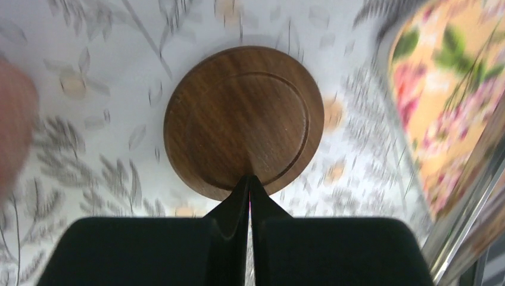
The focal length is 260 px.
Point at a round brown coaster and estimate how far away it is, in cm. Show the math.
Position in the image: (244, 116)
Edges: (163, 131), (323, 112)
Size in the image = √((323 - 163)² + (131 - 112)²) = 161 px
True size ≈ 8.7 cm
Depth = focal length × true size / size in the image = 260 × 8.7 / 161 = 14.0 cm
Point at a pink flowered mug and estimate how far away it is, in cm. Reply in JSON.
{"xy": [18, 92], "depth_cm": 9.8}
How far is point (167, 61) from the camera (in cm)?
11.7
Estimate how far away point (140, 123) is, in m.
0.125
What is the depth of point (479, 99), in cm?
18.6
